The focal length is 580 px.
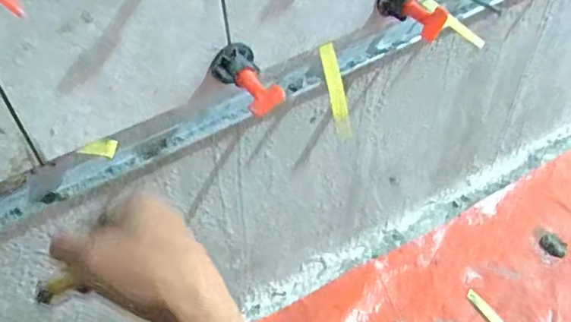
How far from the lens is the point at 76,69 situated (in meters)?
0.36

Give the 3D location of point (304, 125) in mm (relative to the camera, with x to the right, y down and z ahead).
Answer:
(19, -34, 562)

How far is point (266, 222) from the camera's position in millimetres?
630

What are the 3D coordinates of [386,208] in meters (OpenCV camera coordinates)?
(0.132, 0.062, 0.760)

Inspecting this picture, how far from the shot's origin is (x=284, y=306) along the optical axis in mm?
730

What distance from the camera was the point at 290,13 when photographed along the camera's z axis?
434mm

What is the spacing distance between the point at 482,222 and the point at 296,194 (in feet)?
1.03

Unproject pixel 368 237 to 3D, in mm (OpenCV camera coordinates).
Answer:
(111, 102, 771)

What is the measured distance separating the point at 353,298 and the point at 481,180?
0.27 metres

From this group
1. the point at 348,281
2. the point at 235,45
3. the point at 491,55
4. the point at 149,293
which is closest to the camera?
the point at 149,293

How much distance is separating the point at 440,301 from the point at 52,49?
57.2 centimetres

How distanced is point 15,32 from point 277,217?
0.36 meters

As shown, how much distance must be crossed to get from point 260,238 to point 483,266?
311mm

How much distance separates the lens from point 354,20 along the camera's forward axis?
47.2cm

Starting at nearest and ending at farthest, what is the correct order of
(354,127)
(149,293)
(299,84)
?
(149,293)
(299,84)
(354,127)

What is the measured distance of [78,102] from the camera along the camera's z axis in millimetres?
382

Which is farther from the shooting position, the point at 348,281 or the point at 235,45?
the point at 348,281

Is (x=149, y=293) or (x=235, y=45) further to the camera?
(x=235, y=45)

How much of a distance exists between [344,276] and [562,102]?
0.43 m

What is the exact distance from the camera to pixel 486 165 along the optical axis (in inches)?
32.92

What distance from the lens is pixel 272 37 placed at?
0.44m

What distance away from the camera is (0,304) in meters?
0.49
